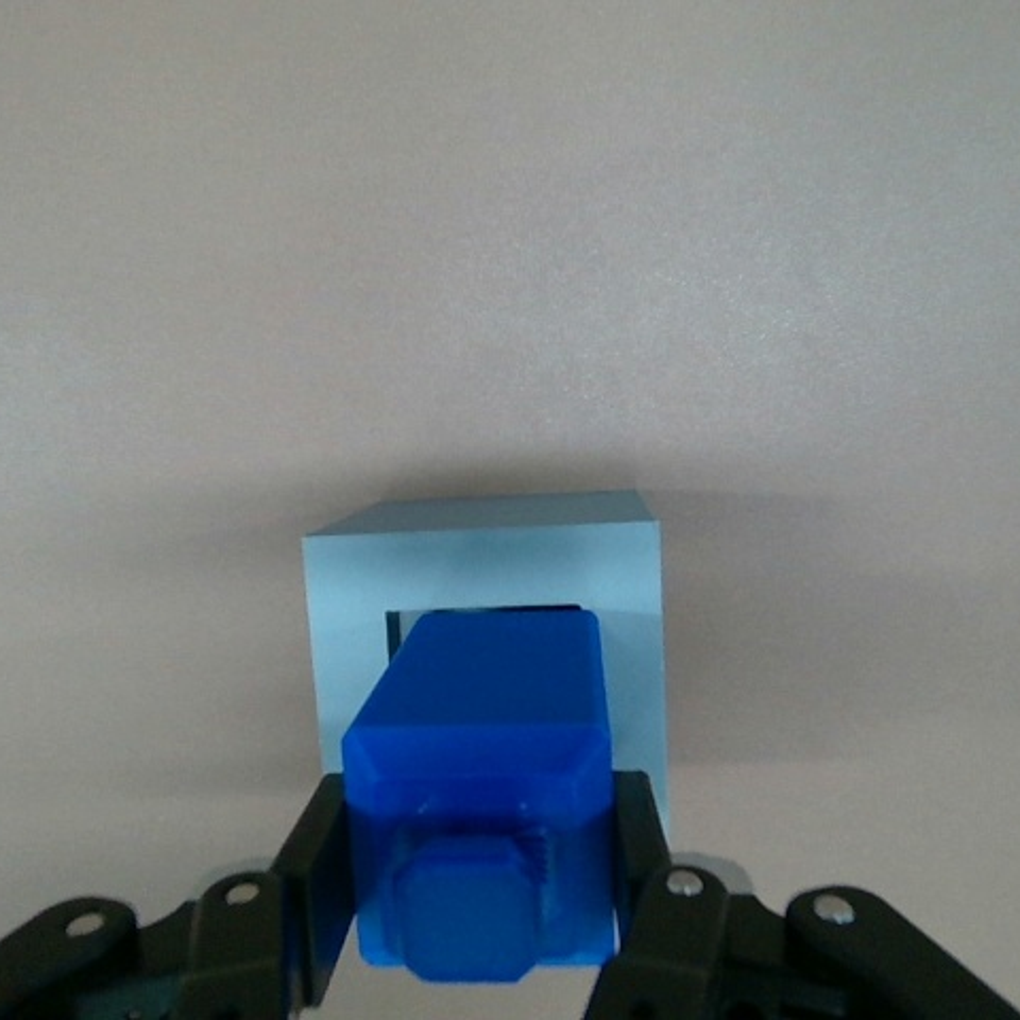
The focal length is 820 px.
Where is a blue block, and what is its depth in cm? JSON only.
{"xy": [479, 763], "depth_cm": 14.0}
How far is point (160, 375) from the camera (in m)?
0.281
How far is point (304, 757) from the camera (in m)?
0.297
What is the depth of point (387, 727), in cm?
14.4
